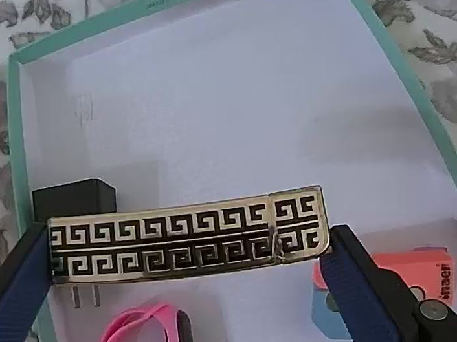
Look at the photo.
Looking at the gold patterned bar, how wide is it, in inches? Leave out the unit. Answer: 0.7
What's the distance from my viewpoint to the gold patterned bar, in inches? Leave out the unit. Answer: 4.0
